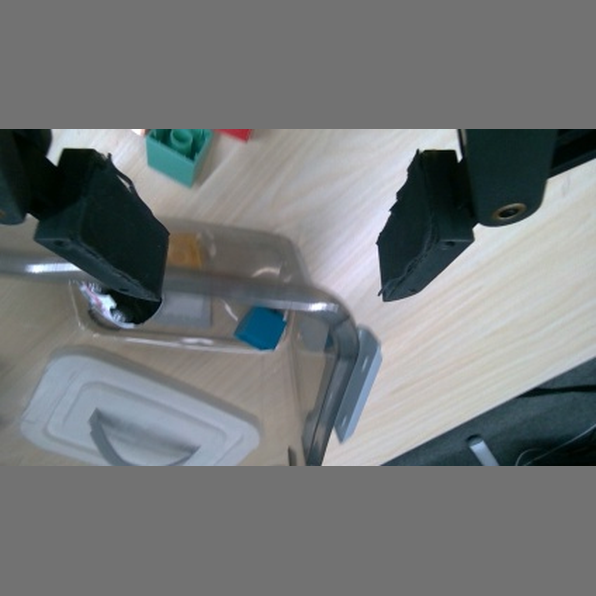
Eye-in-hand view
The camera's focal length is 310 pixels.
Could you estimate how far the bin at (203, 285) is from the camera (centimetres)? 12.8 cm
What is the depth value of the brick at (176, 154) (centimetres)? 19.0 cm
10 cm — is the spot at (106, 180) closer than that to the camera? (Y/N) Y
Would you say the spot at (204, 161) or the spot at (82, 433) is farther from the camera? the spot at (82, 433)
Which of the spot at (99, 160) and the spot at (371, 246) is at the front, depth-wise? the spot at (99, 160)
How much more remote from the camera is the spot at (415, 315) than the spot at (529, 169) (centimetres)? 24.8 cm
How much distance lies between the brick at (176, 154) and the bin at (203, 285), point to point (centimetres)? 11.1 cm
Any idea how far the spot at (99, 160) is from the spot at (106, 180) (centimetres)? 0.4 cm
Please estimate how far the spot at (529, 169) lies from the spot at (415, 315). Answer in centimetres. 26.2 cm
